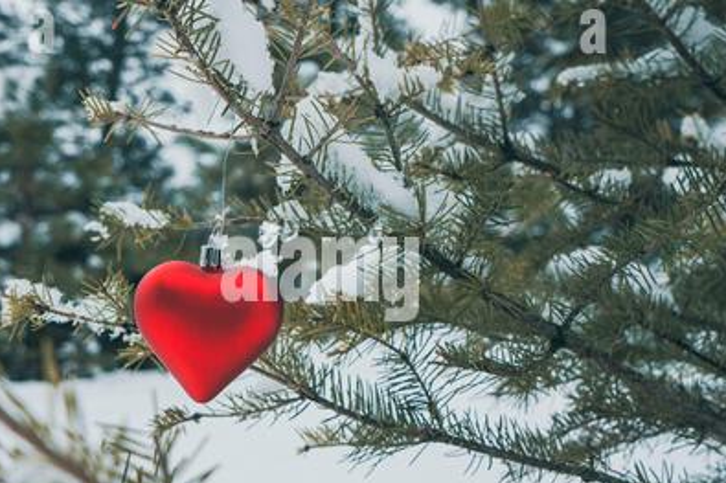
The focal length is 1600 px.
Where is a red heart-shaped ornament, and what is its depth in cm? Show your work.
Location: (206, 324)
Opposite edges: (135, 309), (274, 336)
Size in pixels = √((274 − 135)² + (336 − 309)²) = 142 px
Actual size ≈ 6.8 cm
Depth = focal length × actual size / size in pixels = 1600 × 6.8 / 142 = 76.6 cm
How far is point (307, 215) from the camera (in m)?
0.814
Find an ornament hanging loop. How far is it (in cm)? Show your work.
Location: (217, 228)
Opposite edges: (210, 270), (232, 140)
Size in pixels = √((232 − 210)² + (270 − 140)²) = 132 px
Actual size ≈ 6.4 cm
Depth = focal length × actual size / size in pixels = 1600 × 6.4 / 132 = 77.6 cm
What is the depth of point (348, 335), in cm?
81.7
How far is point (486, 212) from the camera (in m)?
0.795
